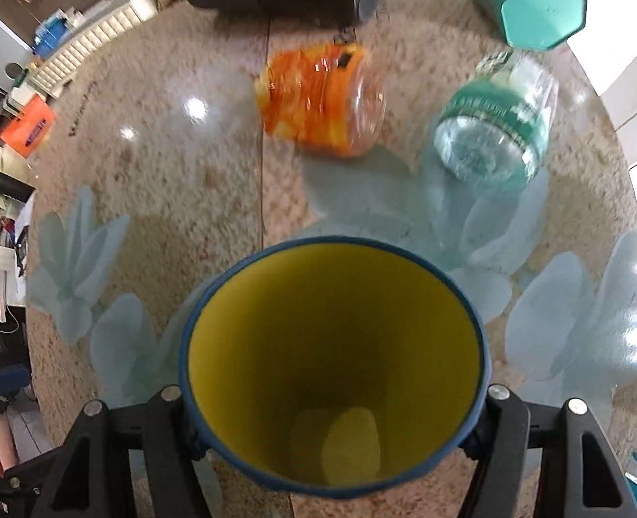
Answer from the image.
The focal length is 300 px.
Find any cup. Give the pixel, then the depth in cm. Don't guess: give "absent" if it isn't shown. (333, 362), 12 cm
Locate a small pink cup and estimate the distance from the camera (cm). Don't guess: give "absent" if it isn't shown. absent
